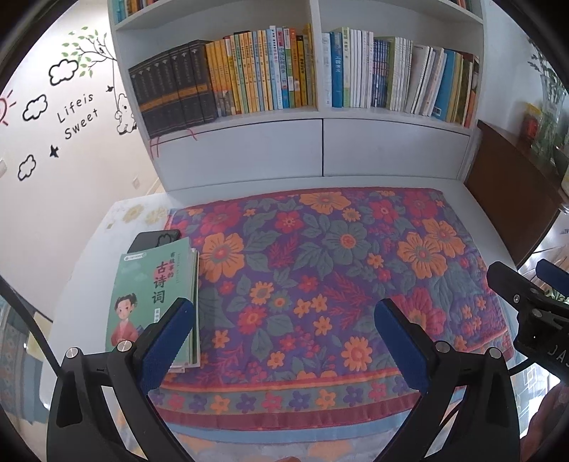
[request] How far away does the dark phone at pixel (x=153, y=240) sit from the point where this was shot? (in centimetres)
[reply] Its depth is about 46.8 cm.
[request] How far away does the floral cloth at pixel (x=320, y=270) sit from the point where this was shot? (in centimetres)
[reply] Its depth is about 38.4 cm.
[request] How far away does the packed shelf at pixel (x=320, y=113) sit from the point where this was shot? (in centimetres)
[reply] Its depth is about 47.2 cm.
